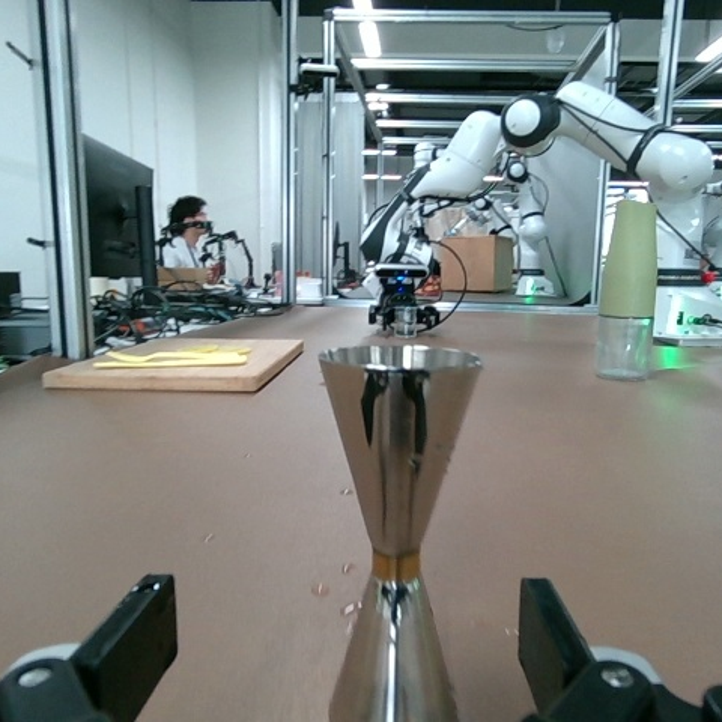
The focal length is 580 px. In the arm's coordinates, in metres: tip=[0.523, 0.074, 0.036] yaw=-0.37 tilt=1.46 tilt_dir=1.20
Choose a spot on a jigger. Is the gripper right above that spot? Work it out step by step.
Jigger: pixel (400, 397)
Where the gripper would land: (350, 587)
Offset right in the image ~ 0.014 m
Offset up in the image ~ -0.004 m
Image right, in the arm's axes = (cos(yaw), sin(yaw)) = (cos(-0.37), sin(-0.37)) = (0.932, -0.362)
Image up, in the arm's axes = (-sin(yaw), cos(yaw)) = (0.362, 0.932)
Move = offset right * image right + offset up * image up = 0.014 * (0.932, -0.362) + (-0.004) * (0.362, 0.932) = (0.012, -0.009) m
Target = tip + move = (0.523, 0.074) + (0.012, -0.009) = (0.535, 0.065) m
Length of the move = sqrt(0.012**2 + (-0.009)**2) = 0.015 m
Lined up (within 0.02 m)? 0.015 < 0.02, so yes
